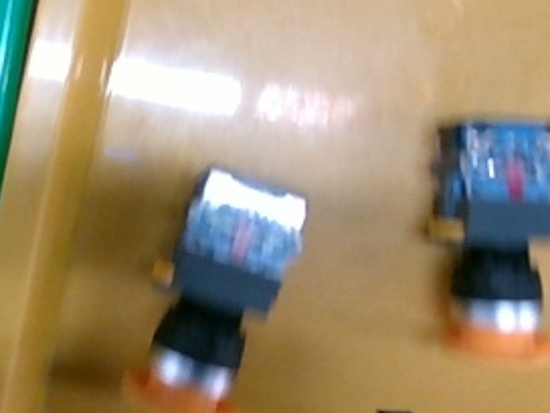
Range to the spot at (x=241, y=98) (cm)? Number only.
26.7
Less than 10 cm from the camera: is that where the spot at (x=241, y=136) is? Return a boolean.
false
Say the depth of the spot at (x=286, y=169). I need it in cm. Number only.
27.3
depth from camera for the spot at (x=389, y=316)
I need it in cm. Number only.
28.5
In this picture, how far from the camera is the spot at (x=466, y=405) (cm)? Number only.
29.3
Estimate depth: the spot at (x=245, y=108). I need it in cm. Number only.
26.8
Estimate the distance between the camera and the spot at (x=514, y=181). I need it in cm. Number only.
25.6
